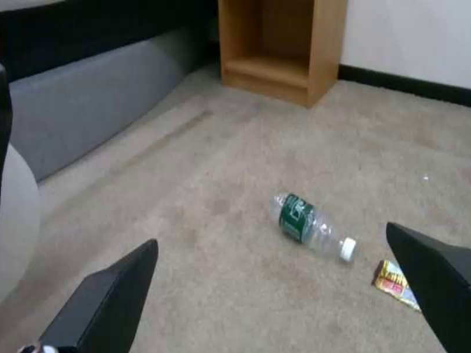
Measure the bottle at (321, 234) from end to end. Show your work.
Actual size ~ 18.0 cm
Endpoints: (271, 201), (353, 255)
Size in pixels = sqrt((353 - 271)**2 + (255 - 201)**2) = 98 px
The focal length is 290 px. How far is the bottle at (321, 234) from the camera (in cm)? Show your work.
Distance = focal length * actual size / size in pixels = 290 * 18.0 / 98 = 53.3 cm
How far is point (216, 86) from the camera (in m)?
1.22
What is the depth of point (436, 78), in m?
1.08
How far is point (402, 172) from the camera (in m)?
0.77
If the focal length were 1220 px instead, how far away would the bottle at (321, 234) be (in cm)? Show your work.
Distance = focal length * actual size / size in pixels = 1220 * 18.0 / 98 = 224.1 cm
